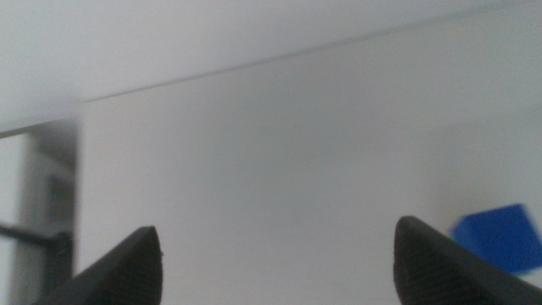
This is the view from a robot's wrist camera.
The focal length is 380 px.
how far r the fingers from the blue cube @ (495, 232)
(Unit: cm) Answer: 28.0 cm
